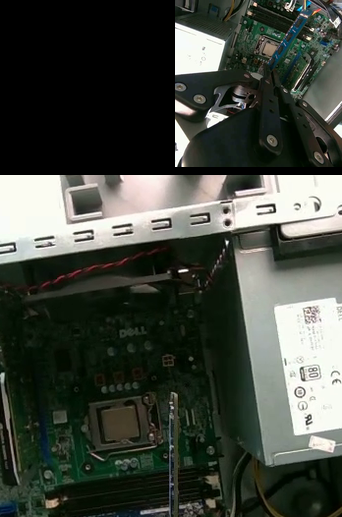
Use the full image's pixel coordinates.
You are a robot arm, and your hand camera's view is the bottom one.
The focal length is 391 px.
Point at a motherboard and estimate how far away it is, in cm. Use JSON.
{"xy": [67, 463], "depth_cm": 37.2}
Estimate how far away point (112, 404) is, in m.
0.368
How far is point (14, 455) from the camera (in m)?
0.301
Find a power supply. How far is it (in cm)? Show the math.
Position in the image: (307, 363)
Edges: (290, 261), (312, 458)
Apparent span = √((312 − 290)² + (458 − 261)²) = 198 px
Real span ≈ 11.8 cm
Depth = focal length × real span / apparent span = 391 × 11.8 / 198 = 23.3 cm
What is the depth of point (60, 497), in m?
0.359
